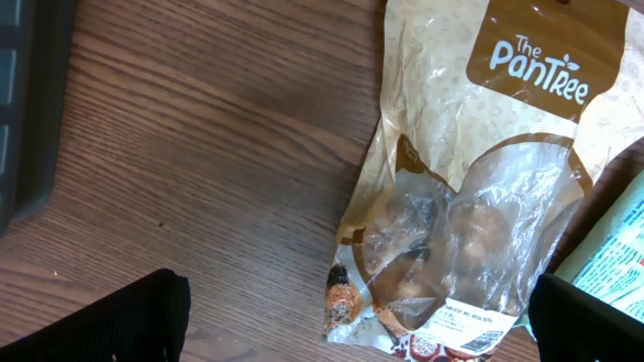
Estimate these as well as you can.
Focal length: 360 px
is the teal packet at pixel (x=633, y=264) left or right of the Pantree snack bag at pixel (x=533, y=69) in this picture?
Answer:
Right
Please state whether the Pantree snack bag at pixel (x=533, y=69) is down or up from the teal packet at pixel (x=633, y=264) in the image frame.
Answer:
Up
